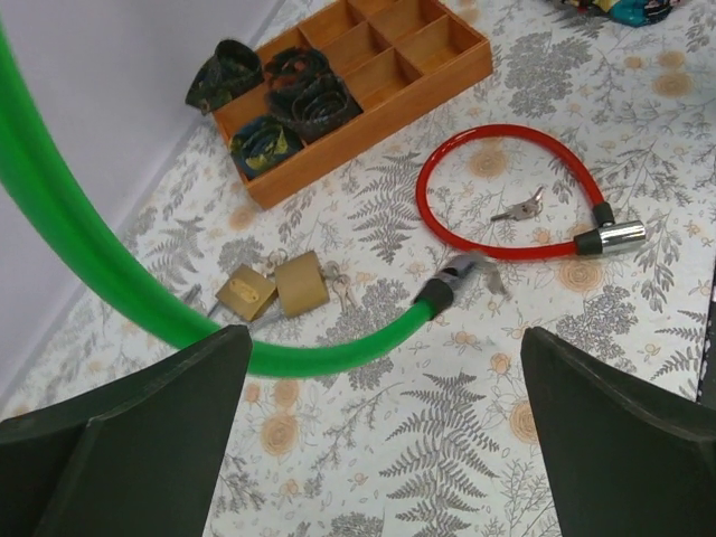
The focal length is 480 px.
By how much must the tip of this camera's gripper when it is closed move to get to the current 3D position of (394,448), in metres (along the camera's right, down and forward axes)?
(0.024, 0.139, 0.274)

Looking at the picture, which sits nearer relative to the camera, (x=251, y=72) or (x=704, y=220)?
(x=704, y=220)

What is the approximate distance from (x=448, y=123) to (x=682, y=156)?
262 millimetres

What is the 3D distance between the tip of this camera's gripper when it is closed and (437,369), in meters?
0.313

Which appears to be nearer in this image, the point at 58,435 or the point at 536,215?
the point at 58,435

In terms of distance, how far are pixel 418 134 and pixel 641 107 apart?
25.4 centimetres

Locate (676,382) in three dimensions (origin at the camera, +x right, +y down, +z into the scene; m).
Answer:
(0.259, 0.092, 0.369)

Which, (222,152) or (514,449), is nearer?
(514,449)

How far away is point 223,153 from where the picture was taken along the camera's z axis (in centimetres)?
71.5

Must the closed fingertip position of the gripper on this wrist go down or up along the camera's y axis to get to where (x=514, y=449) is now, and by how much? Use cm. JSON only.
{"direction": "down", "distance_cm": 13.0}

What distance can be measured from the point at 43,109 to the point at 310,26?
0.376 metres

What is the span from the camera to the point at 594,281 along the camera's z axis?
43.3cm

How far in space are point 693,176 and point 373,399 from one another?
0.383 meters

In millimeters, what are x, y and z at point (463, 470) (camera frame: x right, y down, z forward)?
(89, 169, 394)

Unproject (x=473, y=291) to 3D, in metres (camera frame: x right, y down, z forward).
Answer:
(0.115, 0.023, 0.470)

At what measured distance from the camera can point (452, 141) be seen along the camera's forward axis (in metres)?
0.567

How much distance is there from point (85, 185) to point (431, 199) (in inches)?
18.50

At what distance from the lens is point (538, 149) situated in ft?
1.734

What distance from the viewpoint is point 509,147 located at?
0.544 m

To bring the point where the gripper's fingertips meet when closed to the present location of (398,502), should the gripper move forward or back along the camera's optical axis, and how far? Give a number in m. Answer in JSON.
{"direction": "forward", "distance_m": 0.251}

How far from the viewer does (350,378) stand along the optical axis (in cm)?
47.1

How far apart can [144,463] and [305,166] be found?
1.753 ft

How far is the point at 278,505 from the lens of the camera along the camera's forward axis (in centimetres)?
43.4

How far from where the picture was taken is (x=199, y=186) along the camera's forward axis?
27.37 inches

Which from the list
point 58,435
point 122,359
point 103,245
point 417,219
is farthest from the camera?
point 122,359

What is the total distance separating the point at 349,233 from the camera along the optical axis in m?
0.561

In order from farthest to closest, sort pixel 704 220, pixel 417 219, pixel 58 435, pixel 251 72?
pixel 251 72, pixel 417 219, pixel 704 220, pixel 58 435
